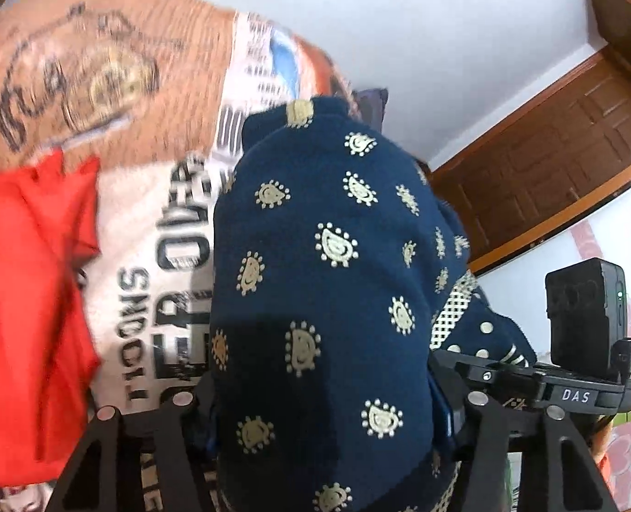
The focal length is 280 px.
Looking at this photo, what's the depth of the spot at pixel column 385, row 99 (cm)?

121.9

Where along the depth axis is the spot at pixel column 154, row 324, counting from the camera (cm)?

17.1

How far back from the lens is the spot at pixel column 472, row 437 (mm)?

59

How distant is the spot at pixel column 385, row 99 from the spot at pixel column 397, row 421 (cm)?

145.5

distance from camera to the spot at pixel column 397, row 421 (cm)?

6.4

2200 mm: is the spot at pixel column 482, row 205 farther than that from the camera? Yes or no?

no

